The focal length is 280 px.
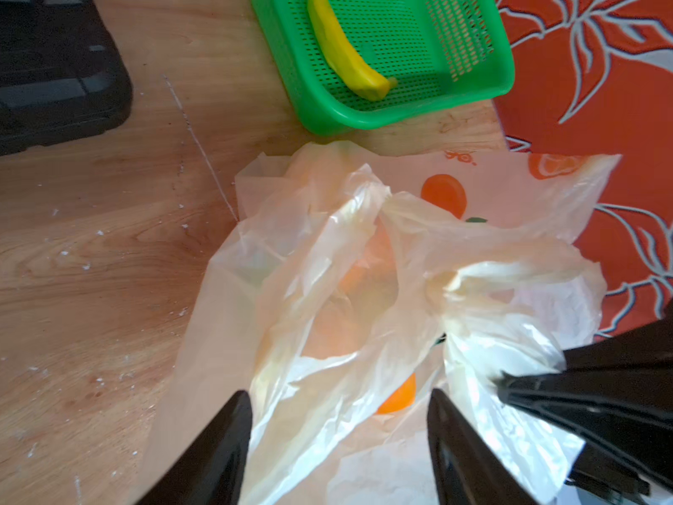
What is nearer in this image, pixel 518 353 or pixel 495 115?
pixel 518 353

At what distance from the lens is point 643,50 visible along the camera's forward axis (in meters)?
0.44

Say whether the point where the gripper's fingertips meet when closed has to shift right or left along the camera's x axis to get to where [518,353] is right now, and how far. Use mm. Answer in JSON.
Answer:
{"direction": "right", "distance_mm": 79}

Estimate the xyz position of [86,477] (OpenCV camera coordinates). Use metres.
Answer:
(-0.189, 0.158, 0.220)

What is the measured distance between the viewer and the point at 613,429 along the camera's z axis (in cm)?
11.6

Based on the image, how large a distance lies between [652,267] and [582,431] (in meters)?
0.61

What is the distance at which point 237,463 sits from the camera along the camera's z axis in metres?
0.09

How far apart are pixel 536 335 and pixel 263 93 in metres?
0.34

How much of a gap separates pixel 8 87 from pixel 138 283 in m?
0.15

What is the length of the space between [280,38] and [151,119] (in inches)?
5.94

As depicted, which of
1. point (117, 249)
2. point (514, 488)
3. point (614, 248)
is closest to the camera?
point (514, 488)

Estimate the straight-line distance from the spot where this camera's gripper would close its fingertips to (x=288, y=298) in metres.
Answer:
0.05

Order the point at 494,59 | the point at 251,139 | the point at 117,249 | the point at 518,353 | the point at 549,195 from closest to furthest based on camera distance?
1. the point at 518,353
2. the point at 549,195
3. the point at 117,249
4. the point at 251,139
5. the point at 494,59

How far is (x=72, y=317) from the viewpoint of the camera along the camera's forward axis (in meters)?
0.23

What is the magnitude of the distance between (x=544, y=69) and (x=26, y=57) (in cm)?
74.4

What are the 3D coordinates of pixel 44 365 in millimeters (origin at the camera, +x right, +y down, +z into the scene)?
(-220, 79, 216)

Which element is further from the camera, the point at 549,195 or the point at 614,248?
the point at 614,248

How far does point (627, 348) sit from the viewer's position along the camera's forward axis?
10.4 cm

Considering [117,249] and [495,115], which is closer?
[117,249]

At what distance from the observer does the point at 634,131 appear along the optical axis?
0.47 m

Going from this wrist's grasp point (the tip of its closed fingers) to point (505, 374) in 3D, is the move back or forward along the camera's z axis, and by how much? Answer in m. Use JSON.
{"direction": "forward", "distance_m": 0.033}

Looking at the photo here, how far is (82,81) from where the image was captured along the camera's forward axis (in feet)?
0.64

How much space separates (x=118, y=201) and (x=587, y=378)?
0.33m

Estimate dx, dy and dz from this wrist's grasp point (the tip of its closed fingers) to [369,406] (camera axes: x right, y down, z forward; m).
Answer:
(0.017, 0.027, 0.054)

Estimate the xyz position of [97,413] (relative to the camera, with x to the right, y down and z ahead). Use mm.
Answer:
(-188, 118, 227)

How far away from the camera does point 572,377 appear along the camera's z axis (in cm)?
10.9

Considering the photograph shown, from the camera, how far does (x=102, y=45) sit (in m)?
0.20
